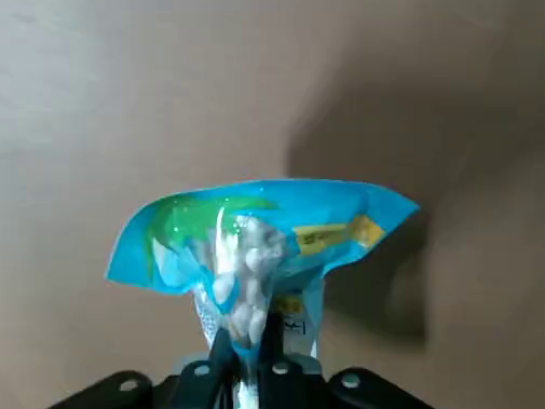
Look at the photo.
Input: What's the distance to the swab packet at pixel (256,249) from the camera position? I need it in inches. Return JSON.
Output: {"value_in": 4.9}
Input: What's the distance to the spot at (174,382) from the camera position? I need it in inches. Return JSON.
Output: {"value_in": 4.3}
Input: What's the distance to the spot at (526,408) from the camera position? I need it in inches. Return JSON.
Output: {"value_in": 10.1}
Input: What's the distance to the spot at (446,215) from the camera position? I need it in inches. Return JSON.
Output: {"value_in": 6.9}
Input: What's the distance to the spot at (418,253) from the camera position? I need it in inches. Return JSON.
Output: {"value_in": 7.5}
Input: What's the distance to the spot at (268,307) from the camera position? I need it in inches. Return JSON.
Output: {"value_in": 5.1}
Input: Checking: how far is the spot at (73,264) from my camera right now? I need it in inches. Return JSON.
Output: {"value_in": 9.0}
